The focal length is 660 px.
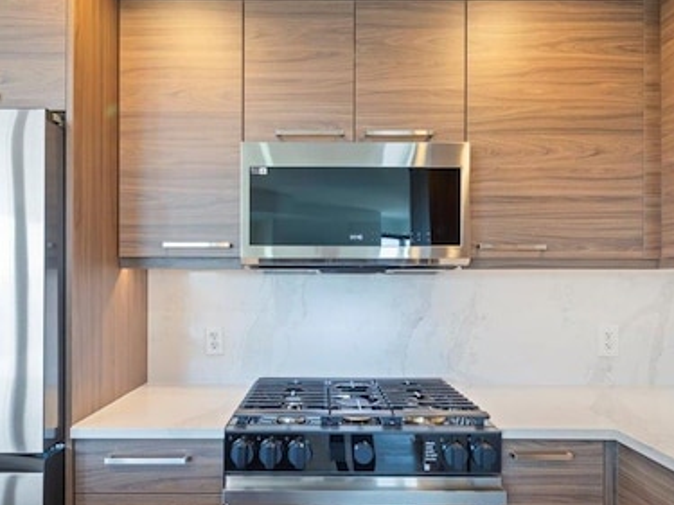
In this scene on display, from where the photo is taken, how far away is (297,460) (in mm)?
1741

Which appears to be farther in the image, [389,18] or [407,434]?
[389,18]

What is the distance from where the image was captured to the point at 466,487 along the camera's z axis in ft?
5.79

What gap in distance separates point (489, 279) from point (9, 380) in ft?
5.41

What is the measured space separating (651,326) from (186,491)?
1796mm

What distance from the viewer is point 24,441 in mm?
1659

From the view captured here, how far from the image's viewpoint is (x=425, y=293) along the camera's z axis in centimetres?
248

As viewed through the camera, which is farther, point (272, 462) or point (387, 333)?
point (387, 333)

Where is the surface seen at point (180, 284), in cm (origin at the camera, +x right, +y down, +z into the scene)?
(-59, 12, 248)

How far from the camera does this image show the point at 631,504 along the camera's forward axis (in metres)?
1.70

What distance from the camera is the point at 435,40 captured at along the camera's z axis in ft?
7.25

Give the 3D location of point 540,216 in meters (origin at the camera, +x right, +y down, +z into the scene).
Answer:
(0.68, -0.12, 2.21)

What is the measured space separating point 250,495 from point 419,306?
102cm

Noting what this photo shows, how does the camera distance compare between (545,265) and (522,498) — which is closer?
(522,498)

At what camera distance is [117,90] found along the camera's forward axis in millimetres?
2197

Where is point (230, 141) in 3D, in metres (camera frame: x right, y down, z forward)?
(-0.35, -0.37, 2.19)

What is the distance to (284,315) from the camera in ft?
8.12

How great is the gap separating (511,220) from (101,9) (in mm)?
1469

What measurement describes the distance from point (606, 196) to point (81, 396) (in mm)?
1775

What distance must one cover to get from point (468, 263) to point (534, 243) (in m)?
0.24

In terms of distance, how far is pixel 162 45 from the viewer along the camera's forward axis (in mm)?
2201
